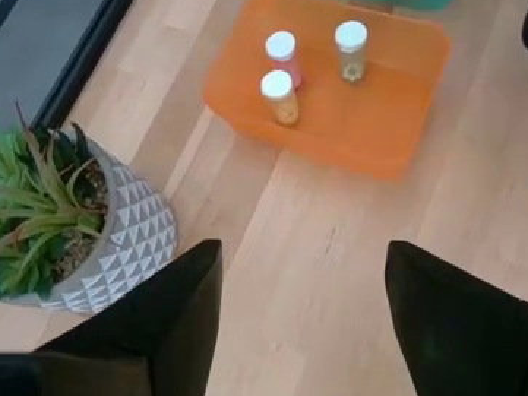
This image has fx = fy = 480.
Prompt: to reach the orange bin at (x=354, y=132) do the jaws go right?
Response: Yes

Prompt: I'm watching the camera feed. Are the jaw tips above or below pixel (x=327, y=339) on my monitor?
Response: Above

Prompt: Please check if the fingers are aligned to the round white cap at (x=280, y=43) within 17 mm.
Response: No

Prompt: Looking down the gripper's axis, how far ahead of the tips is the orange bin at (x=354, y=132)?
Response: About 33.8 cm

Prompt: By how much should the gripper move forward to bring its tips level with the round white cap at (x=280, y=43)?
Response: About 33.9 cm

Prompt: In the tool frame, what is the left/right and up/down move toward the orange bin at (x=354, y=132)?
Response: 7.7 cm to the right, 4.8 cm down

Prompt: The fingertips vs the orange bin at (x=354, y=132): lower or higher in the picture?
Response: Lower

